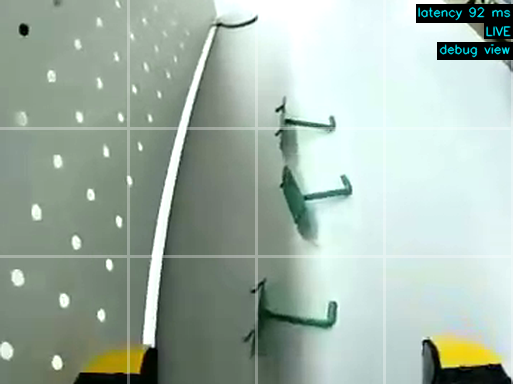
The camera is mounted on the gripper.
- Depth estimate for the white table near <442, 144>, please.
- 19.7 centimetres
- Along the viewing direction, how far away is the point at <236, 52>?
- 31.5 centimetres
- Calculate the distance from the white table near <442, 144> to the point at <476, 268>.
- 10.0 centimetres
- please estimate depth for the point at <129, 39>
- 16.2 centimetres
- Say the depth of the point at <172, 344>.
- 15.6 centimetres
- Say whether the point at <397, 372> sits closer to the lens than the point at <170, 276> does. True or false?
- true
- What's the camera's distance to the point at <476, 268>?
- 14.3 centimetres
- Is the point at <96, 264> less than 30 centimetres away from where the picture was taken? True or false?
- true
